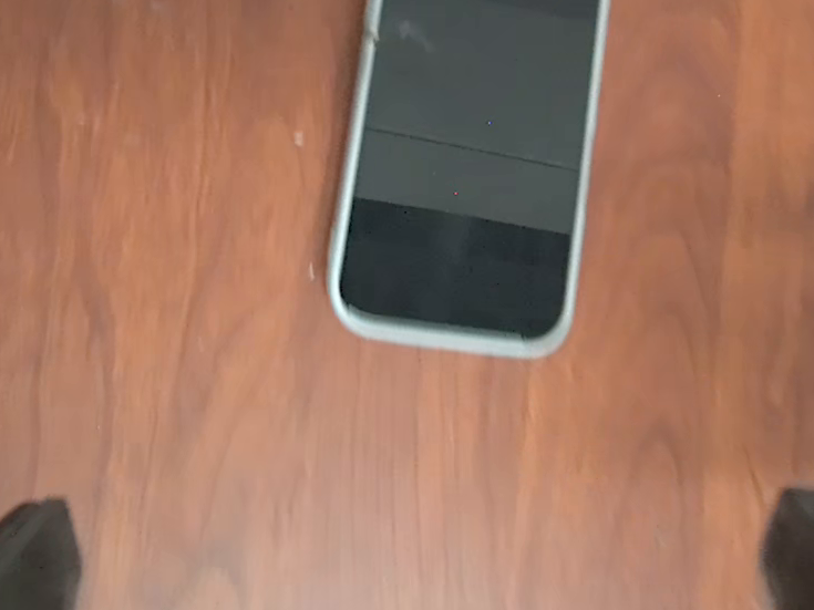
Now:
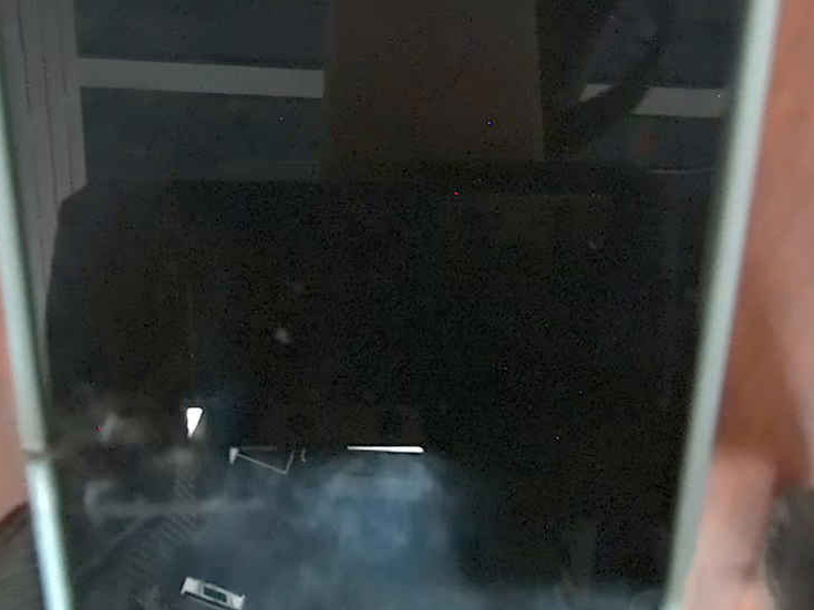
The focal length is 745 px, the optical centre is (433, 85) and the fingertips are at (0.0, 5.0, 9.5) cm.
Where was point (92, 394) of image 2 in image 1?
[400, 19]
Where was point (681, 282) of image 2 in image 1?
[589, 29]
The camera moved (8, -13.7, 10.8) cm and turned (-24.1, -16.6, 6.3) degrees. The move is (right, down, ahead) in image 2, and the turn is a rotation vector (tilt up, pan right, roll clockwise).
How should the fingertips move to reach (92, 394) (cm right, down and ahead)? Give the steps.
Match in image 1: (400, 19)
Lens distortion: small
Corrected for the turn = (400, 19) rotated by (24.1, 16.6, -6.3) degrees = (606, -349)
Parallax in y = -349 - 394 = -743 px
Pixels from centre = -349 - 85 = -434 px
Depth = (focal length * move down - pixels from centre * move ahead) / parallax = (745 * (-13.7) - (-434) * 10.8) / (-743) = (-10206.5 - (-4687.2)) / (-743) = -5519.3 / (-743) = 7.4 cm
Right of the camera ~ -3.4 cm
Down from the camera ~ 2.9 cm
Offset = (right, down, depth) - fingertips = (-3.4, 2.9, 7.4) - (0.0, 5.0, 9.5) = (-3.4, -2.1, -2.1) cm
Between the fingers? no
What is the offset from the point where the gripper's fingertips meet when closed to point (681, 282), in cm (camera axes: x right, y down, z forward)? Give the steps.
Match in image 1: (589, 29)
Lens distortion: small
Corrected for the turn = (589, 29) rotated by (24.1, 16.6, -6.3) degrees = (854, -387)
Parallax in y = -387 - 282 = -669 px
Pixels from centre = -387 - 85 = -472 px
Depth = (focal length * move down - pixels from centre * move ahead) / parallax = (745 * (-13.7) - (-472) * 10.8) / (-669) = (-10206.5 - (-5097.6)) / (-669) = -5108.9 / (-669) = 7.6 cm
Right of the camera = (x - centre x) * depth / focal length = (681 - 433) * 7.6 / 745 = 2.5 cm
Down from the camera = (y - centre y) * depth / focal length = (282 - 85) * 7.6 / 745 = 2.0 cm
Offset = (right, down, depth) - fingertips = (2.5, 2.0, 7.6) - (0.0, 5.0, 9.5) = (2.5, -3.0, -1.9) cm
Between the fingers? no
